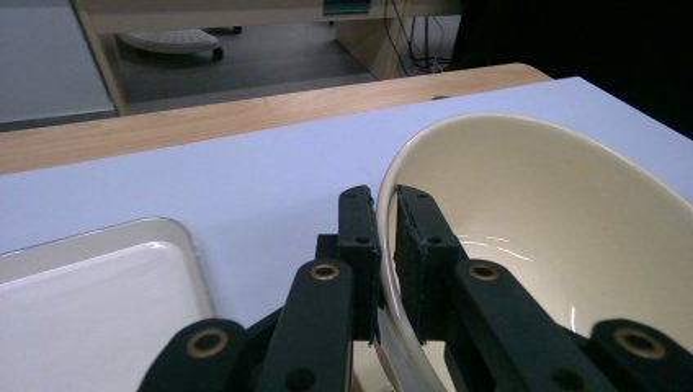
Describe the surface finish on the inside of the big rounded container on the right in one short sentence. It is smooth and glossy, with a few bright reflections.
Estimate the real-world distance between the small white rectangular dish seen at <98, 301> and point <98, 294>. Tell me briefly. Around 5 millimeters, point to point.
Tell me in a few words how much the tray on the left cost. Can't tell from the photo.
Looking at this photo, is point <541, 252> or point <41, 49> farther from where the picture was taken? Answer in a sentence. My answer is point <41, 49>.
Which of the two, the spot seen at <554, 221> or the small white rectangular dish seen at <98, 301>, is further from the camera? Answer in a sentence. The small white rectangular dish lies farther out.
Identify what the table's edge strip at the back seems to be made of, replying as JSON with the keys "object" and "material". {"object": "table edge strip", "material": "wood or wood-look laminate"}
